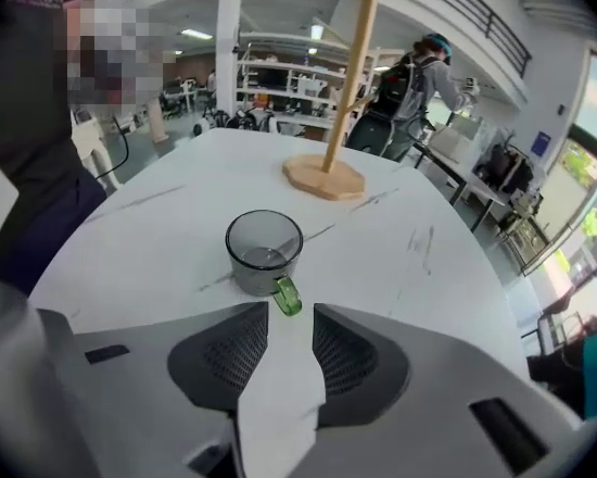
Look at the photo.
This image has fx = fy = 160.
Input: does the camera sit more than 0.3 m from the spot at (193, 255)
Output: nope
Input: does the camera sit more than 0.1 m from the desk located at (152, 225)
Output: yep
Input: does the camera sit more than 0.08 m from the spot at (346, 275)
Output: yep
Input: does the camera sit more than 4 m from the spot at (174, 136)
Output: nope
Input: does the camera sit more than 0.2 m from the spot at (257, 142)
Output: yep
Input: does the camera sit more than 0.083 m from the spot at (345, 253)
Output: yep
